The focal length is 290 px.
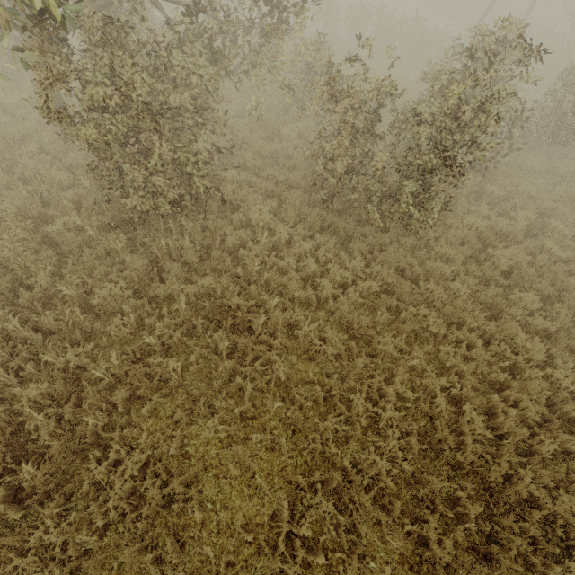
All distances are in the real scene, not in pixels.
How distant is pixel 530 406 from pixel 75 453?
290 inches

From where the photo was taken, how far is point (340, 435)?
463cm

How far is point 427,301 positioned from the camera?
6.38 meters

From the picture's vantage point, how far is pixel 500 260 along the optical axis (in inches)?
280

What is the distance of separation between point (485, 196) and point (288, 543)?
419 inches

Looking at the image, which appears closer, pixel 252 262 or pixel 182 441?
pixel 182 441

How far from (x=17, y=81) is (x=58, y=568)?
14424 mm

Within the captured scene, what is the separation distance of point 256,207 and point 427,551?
704 centimetres

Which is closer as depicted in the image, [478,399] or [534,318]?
[478,399]

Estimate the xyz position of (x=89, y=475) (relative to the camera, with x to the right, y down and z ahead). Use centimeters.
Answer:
(-274, 260, 398)

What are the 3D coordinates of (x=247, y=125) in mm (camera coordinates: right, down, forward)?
(-1487, -6033, 10695)

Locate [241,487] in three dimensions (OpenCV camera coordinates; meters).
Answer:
(-0.68, 2.94, 4.23)

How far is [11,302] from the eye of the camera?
5504 millimetres

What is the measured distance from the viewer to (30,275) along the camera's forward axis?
5.48 m

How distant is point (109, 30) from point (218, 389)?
19.5 ft

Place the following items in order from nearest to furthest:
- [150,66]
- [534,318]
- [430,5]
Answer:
[150,66] → [534,318] → [430,5]

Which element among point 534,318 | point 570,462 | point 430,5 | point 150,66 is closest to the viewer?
point 570,462

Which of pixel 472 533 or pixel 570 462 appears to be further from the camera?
pixel 570 462

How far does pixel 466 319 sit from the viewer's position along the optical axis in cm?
634

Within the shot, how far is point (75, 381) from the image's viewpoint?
4824 mm

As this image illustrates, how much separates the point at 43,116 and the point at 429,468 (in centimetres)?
793

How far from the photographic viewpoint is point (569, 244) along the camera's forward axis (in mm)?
8641

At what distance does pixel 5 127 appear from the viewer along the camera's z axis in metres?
8.30
